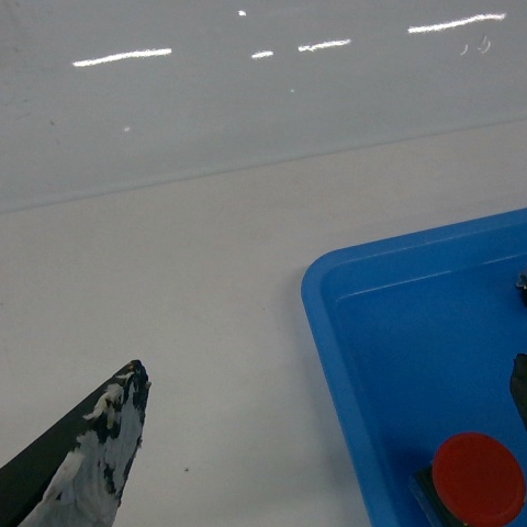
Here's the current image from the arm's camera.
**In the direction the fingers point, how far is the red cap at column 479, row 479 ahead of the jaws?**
4.2cm along the approach axis.

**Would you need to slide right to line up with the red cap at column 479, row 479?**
yes

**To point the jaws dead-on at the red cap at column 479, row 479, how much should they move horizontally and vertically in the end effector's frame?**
You'd move 6.9cm to the right and 9.8cm down.

